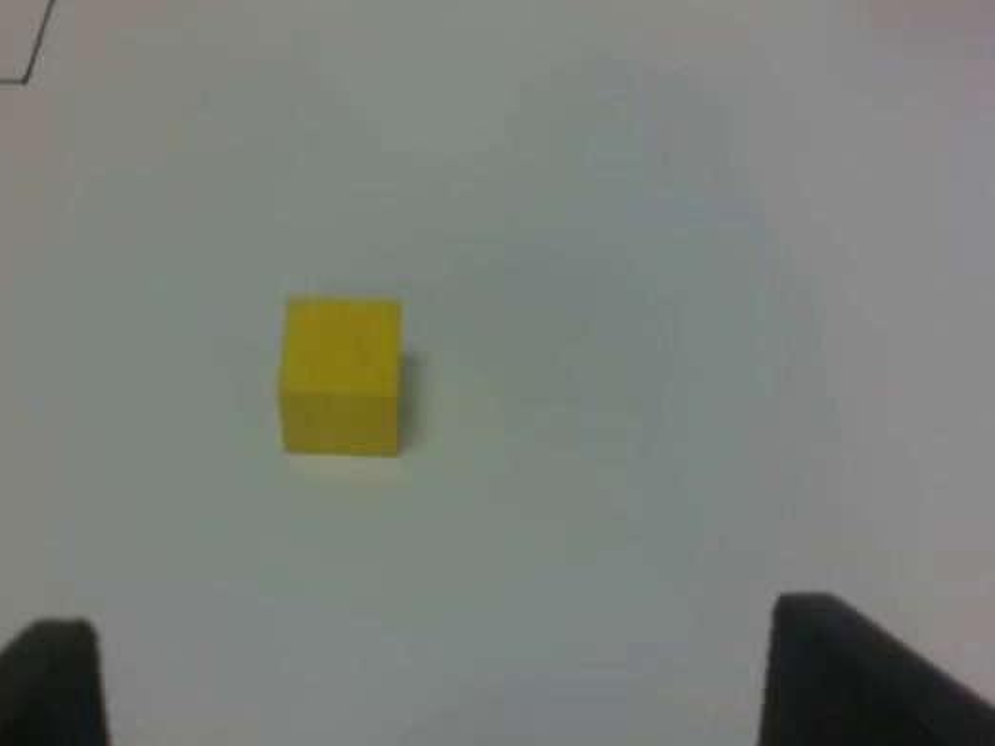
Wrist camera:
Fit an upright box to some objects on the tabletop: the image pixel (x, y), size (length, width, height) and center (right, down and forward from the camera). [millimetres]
1. yellow cube: [340, 367]; [41, 39, 37]; [-53, 3, 400] mm

